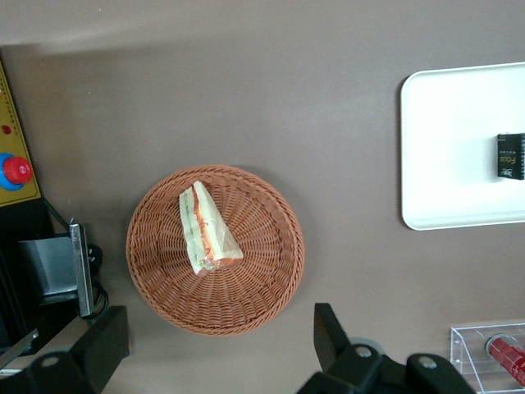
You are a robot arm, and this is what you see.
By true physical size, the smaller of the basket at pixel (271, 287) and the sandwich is the sandwich.
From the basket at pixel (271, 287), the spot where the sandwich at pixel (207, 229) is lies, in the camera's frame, 0.10 m left, 0.11 m up and 0.09 m back.
